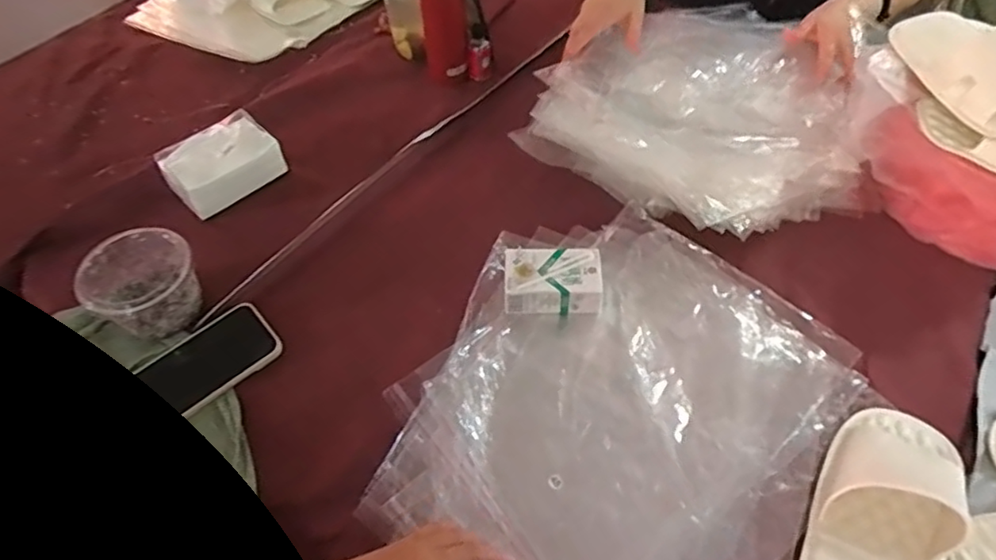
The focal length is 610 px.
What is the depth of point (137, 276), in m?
0.645
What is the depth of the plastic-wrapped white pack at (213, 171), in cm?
80.1
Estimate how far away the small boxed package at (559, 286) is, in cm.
69.6
